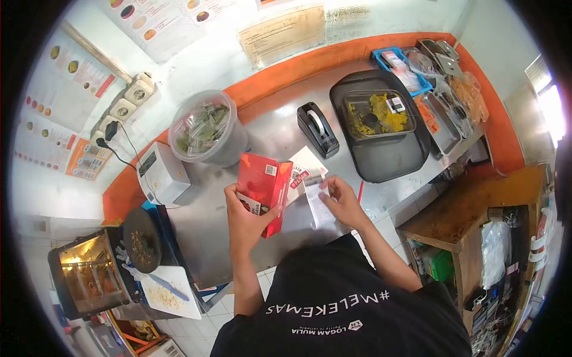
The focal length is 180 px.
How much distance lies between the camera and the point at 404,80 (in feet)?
2.149

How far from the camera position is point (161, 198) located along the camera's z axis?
0.627 meters

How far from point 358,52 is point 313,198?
75.8 centimetres

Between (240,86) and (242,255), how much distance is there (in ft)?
1.993

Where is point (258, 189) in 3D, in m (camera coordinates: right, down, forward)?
(-0.070, 0.021, 0.385)

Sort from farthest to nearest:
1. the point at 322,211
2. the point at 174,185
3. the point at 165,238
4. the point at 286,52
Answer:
1. the point at 165,238
2. the point at 174,185
3. the point at 286,52
4. the point at 322,211

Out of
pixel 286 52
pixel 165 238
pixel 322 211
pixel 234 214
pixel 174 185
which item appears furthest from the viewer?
pixel 165 238

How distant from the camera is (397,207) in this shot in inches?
55.89

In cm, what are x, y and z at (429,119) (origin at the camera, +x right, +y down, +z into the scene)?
(64.5, -28.0, 63.9)

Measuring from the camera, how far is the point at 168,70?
388mm

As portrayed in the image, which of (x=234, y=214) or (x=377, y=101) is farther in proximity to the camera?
(x=377, y=101)

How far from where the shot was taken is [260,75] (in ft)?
2.050

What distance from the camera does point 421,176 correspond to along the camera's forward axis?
0.628 m

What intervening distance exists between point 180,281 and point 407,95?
134.4 centimetres

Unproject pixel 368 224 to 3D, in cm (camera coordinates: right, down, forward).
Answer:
(18.0, 10.5, 39.1)

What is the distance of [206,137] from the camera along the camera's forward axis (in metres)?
0.540

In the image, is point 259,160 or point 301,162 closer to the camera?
point 259,160

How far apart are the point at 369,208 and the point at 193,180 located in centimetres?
75.7

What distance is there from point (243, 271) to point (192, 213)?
547mm

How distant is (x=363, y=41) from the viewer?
0.617 metres

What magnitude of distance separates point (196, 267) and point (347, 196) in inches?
29.50

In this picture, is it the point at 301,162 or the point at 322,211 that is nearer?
the point at 322,211

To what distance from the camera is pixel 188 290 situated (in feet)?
2.155
